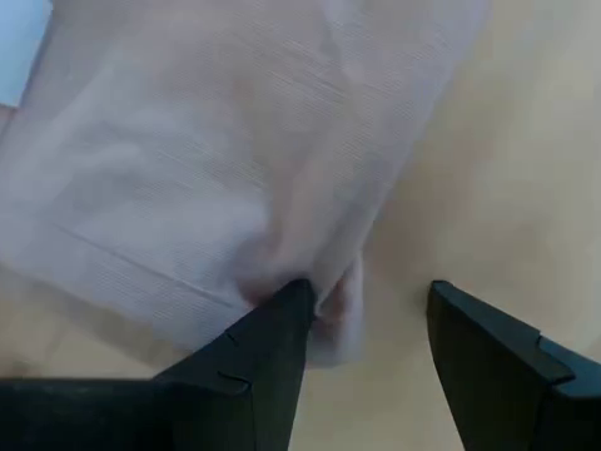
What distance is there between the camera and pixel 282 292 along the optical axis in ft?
0.315

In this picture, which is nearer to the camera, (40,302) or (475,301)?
(475,301)

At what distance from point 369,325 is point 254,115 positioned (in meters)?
0.062

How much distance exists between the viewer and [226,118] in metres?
0.103

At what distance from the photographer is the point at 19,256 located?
113 mm

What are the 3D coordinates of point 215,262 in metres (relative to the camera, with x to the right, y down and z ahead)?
(-0.022, 0.010, 0.108)

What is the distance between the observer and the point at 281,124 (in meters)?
0.101

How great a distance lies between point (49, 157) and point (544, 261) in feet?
0.424

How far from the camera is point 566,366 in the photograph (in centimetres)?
5.9

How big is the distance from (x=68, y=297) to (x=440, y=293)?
99mm

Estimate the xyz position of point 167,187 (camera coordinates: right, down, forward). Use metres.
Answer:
(-0.035, -0.010, 0.107)

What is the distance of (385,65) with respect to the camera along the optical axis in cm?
9.6

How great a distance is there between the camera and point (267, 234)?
0.351ft

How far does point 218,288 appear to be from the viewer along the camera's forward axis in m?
0.110

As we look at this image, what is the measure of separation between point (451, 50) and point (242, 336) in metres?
0.079

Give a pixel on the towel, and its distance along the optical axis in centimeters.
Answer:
(202, 164), 10.5 centimeters
